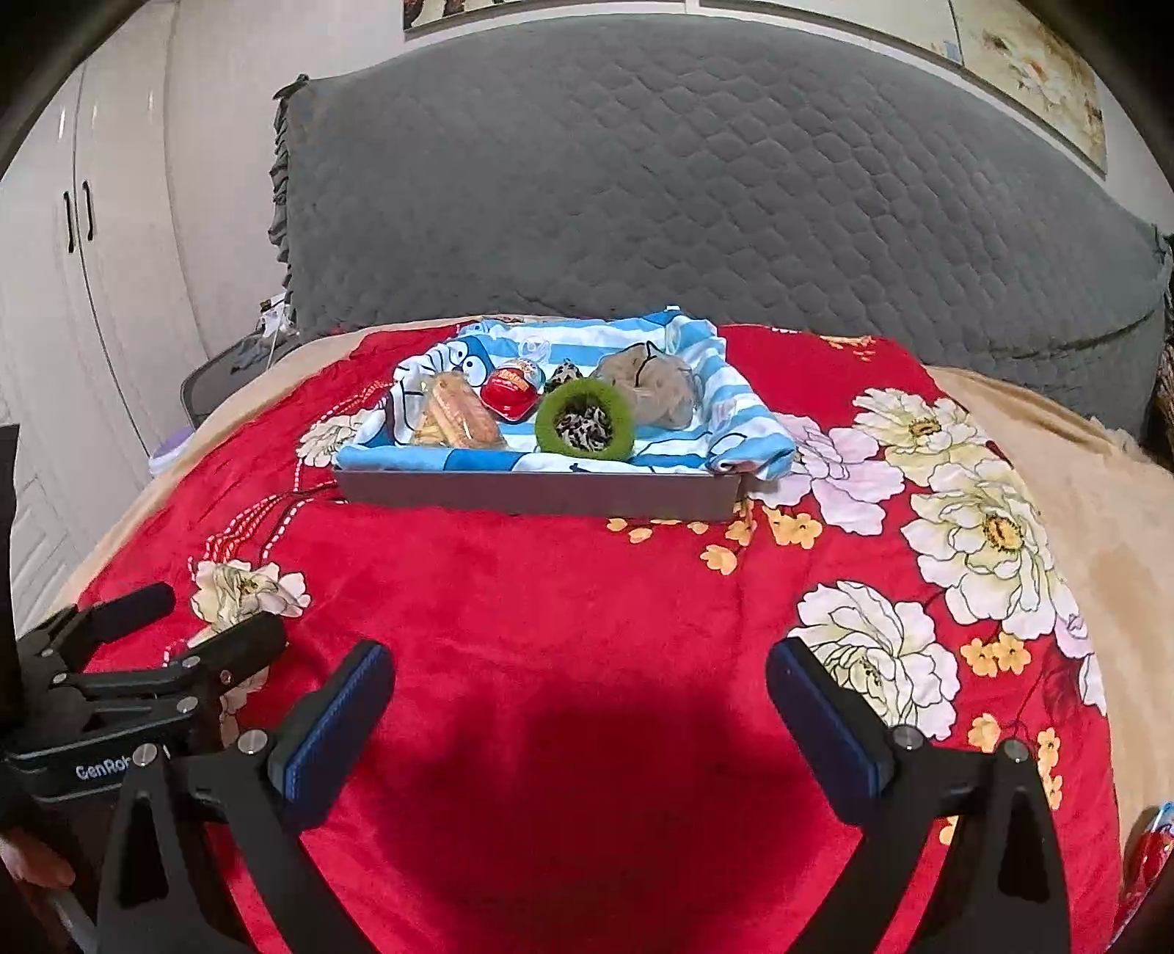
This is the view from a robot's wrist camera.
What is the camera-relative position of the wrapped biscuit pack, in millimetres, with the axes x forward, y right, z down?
[336, -100, -72]
